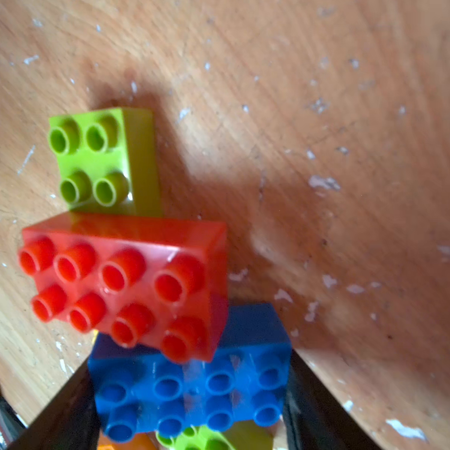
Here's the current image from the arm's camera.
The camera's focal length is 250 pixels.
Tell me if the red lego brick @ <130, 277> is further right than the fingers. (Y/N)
N
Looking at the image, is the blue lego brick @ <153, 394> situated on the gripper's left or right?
left
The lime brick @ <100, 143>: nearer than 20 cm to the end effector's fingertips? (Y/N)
Y
